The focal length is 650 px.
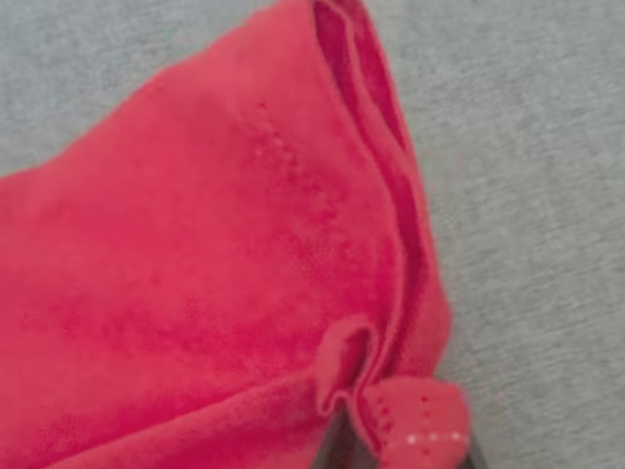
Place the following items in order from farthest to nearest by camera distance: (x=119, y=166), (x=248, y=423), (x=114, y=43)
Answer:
(x=114, y=43)
(x=119, y=166)
(x=248, y=423)

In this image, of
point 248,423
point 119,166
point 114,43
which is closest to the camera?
point 248,423

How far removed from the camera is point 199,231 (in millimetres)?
145

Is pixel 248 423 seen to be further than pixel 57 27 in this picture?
No

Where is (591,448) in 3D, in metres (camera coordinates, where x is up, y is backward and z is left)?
(-0.043, -0.123, -0.058)

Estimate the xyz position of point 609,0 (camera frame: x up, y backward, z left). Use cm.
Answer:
(6.1, -17.6, -7.8)

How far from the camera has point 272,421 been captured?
0.410 feet

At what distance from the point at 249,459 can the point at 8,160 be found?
0.092m

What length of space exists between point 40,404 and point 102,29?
0.095 meters

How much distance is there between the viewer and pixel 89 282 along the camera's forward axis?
145mm

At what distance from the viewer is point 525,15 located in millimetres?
175

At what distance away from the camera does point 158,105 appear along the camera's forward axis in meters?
0.154

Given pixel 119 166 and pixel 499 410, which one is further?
pixel 119 166

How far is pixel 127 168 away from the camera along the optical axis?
0.497 ft

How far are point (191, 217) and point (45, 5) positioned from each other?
7.9cm

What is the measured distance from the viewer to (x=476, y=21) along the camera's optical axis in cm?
17.5

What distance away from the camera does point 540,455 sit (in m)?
0.124

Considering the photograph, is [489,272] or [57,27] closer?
[489,272]

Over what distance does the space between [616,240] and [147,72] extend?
11.8cm

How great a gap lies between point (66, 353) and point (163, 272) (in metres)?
0.026

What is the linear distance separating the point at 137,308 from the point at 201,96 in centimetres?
4.6

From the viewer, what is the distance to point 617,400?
0.127 metres

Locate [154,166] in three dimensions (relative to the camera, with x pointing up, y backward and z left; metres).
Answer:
(0.013, -0.150, 0.033)
